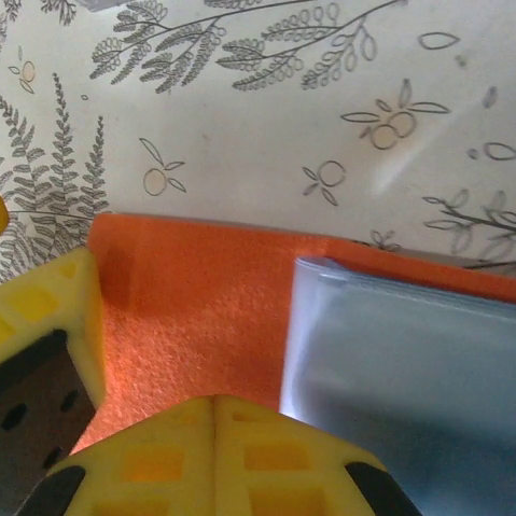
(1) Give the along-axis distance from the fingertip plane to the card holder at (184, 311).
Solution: 1.1 in along the approach axis.
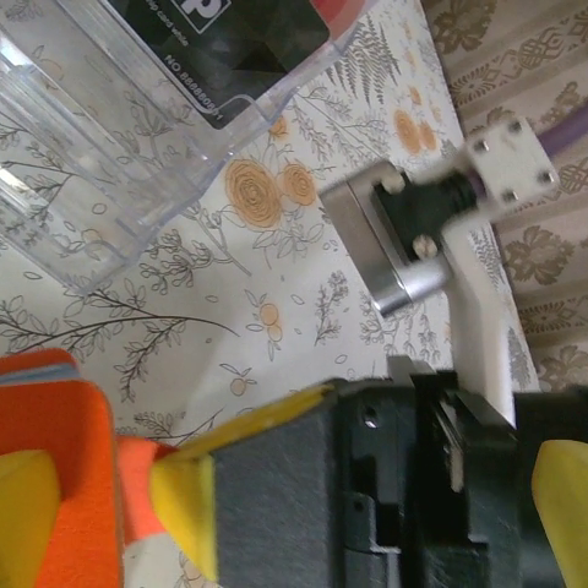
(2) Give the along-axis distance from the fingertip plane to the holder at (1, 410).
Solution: 0.3 in along the approach axis.
